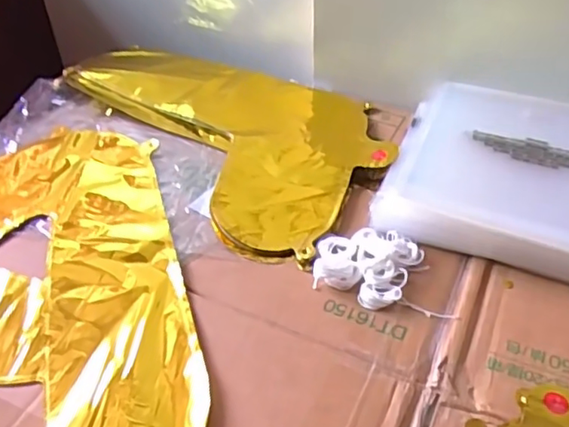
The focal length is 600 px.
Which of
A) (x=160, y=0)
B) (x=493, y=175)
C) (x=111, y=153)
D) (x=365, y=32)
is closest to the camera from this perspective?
(x=493, y=175)

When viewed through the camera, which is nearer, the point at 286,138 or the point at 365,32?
the point at 286,138

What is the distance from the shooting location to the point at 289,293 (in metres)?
0.48

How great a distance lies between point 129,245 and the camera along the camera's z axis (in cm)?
52.6

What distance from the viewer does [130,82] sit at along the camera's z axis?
0.73 metres

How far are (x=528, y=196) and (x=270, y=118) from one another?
0.29 meters

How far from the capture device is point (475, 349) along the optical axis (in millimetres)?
435

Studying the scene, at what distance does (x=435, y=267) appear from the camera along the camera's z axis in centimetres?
49.3

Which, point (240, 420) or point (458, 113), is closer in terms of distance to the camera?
point (240, 420)

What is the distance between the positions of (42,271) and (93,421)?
0.15 meters

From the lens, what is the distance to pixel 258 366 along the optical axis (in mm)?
428

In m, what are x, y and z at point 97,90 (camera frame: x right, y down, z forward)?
(-0.222, -0.146, 0.715)

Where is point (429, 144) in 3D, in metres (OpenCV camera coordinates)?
(0.139, -0.067, 0.581)

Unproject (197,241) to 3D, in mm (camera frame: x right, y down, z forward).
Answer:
(-75, 24, 521)

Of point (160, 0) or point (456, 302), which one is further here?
point (160, 0)

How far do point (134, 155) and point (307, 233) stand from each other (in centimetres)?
20.9

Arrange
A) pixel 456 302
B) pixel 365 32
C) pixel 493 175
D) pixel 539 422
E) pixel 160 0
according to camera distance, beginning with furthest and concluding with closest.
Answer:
pixel 160 0 → pixel 365 32 → pixel 493 175 → pixel 456 302 → pixel 539 422

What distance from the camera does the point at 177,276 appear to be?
0.48 meters

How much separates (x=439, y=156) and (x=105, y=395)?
354mm

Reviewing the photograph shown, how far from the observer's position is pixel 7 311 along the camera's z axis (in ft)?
1.53

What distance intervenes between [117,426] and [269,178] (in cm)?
26.8

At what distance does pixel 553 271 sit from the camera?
1.566 ft

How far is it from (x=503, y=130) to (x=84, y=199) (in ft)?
1.35
